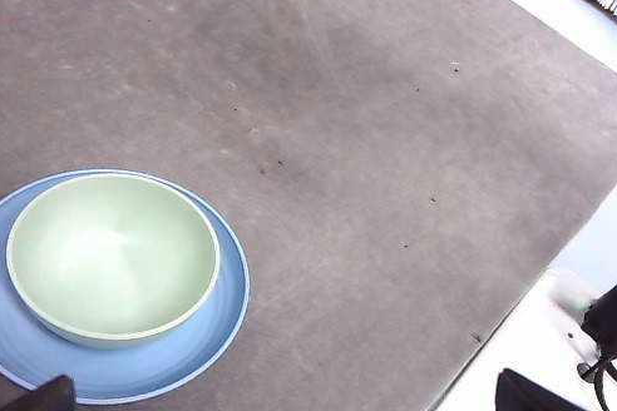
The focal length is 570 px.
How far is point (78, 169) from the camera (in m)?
0.50
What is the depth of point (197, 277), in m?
0.44
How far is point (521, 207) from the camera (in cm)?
62.5
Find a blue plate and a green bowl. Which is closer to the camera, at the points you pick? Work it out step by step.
Blue plate: at (6, 335), depth: about 38.9 cm
Green bowl: at (112, 256), depth: about 44.5 cm
Depths: 38.9 < 44.5
Closer to the camera: blue plate
